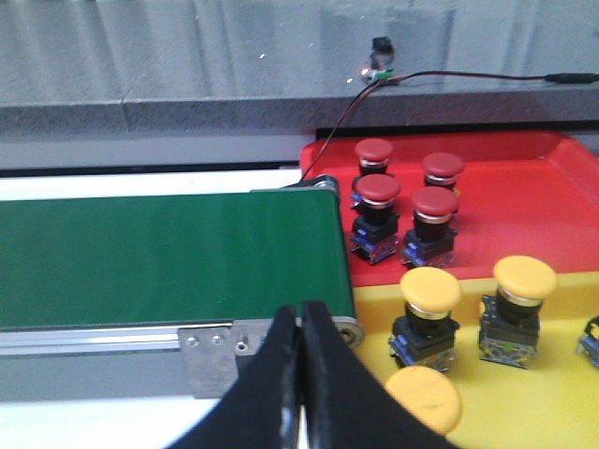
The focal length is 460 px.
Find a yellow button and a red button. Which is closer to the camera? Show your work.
Yellow button: at (421, 388), depth: about 23.2 cm
Red button: at (377, 187), depth: about 39.2 cm
Depths: 23.2 < 39.2
Closer to the camera: yellow button
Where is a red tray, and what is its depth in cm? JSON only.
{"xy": [529, 182], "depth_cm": 53.1}
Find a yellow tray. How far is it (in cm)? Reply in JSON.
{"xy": [541, 406], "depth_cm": 30.3}
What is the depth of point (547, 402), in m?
0.30
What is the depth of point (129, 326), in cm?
28.5
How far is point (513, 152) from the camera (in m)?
0.57
